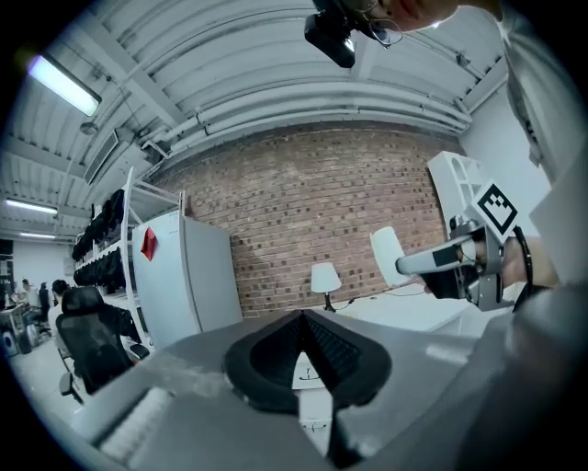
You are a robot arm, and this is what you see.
Query: What depth does the camera see the spot at [412, 244] at in m?
Result: 1.061 meters.
Query: camera to the spot at [286, 159] distance pls
In m, please.
Result: 1.183 meters.
Query: What distance is the spot at [207, 203] from the camera at in m?
Result: 1.210 meters.
Query: what is distance between the spot at [412, 244] and the spot at [338, 199]
In m, please.
Result: 0.814 meters.
Query: Looking at this photo, what's the depth of the spot at [337, 251] in m?
Result: 1.105 meters.
Query: How far is the spot at [299, 250] away from the spot at [286, 159] in m?
Result: 0.846 meters.
Query: From where this photo was taken, how far away is the spot at [299, 250] in m?
Result: 1.124 meters.
